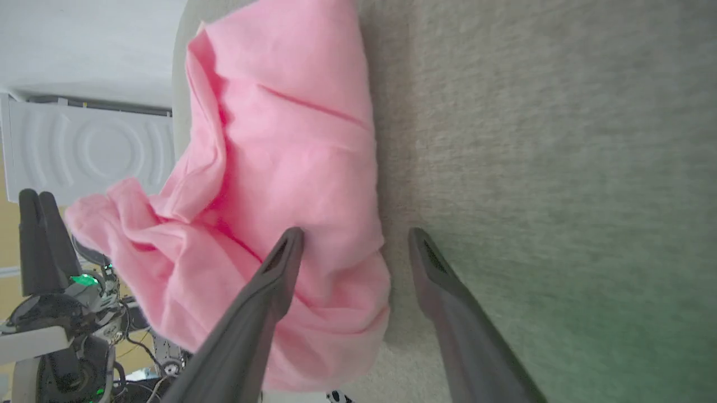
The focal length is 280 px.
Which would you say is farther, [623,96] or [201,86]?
[201,86]

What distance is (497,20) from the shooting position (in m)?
0.078

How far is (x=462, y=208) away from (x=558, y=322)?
42 millimetres

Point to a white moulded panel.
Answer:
(84, 151)

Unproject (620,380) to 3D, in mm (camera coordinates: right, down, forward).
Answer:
(69, 48, 69)

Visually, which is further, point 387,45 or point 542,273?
point 387,45

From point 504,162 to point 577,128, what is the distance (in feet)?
0.062

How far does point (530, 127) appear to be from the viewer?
0.075 metres

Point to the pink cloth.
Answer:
(292, 139)

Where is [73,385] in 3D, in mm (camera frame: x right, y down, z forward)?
(-235, 153, 213)

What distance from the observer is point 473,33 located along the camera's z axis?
0.083 meters

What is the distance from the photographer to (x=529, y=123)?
0.075m

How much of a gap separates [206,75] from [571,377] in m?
0.184

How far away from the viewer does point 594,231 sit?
0.068 metres

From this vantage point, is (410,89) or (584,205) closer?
(584,205)

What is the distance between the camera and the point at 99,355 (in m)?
0.233

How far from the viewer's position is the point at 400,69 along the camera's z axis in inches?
4.08

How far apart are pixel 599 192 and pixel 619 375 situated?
0.049 m

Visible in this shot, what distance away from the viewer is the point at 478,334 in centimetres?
6.4
